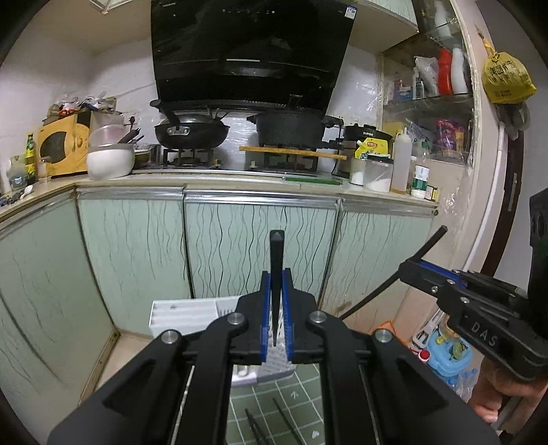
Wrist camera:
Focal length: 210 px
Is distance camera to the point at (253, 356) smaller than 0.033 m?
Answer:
no
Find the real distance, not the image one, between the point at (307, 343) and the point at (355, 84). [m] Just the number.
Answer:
1.328
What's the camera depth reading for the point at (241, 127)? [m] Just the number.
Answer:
1.013
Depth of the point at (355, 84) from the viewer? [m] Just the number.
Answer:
0.953
